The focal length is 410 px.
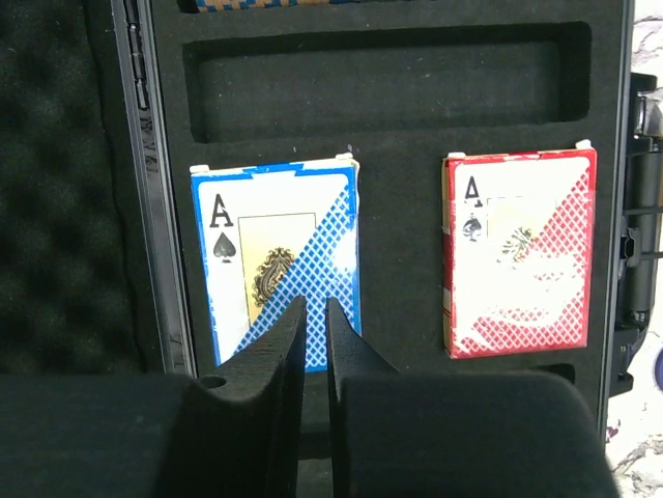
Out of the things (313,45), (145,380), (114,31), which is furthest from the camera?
(313,45)

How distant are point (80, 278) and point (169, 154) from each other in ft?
0.213

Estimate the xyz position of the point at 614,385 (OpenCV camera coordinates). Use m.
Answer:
(0.144, 0.068, 0.207)

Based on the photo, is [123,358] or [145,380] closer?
[145,380]

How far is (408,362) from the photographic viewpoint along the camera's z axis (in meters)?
0.193

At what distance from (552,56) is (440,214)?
9.4 cm

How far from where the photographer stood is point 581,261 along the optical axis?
0.594 feet

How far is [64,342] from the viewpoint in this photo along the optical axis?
0.552ft

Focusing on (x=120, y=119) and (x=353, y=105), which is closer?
(x=120, y=119)

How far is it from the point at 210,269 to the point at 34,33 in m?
0.113

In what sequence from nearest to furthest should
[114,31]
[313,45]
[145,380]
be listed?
1. [145,380]
2. [114,31]
3. [313,45]

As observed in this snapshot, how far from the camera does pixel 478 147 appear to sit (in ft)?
0.579

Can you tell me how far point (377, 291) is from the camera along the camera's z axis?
186mm

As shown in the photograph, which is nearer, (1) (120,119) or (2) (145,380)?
(2) (145,380)

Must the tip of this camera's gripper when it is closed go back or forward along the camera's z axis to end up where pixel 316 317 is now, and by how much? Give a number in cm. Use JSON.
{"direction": "forward", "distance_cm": 3.0}

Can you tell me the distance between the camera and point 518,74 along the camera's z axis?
19.4 centimetres

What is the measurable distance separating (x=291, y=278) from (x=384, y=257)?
0.141ft

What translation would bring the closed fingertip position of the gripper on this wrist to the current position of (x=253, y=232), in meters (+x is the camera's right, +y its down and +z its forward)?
(-0.028, -0.028, 0.022)

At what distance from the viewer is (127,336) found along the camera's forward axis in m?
0.185

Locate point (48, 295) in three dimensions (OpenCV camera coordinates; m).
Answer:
(-0.116, 0.017, 0.163)

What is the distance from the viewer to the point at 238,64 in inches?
7.40

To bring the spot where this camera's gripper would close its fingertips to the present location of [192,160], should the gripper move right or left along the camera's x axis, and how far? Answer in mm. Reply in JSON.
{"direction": "left", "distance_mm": 55}

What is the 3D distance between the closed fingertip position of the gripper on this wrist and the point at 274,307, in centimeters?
3.5

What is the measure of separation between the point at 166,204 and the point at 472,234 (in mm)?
134

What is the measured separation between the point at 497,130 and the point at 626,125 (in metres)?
0.059

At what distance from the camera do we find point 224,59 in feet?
0.613

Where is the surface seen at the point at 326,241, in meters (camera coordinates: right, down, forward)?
(-0.003, -0.005, 0.173)
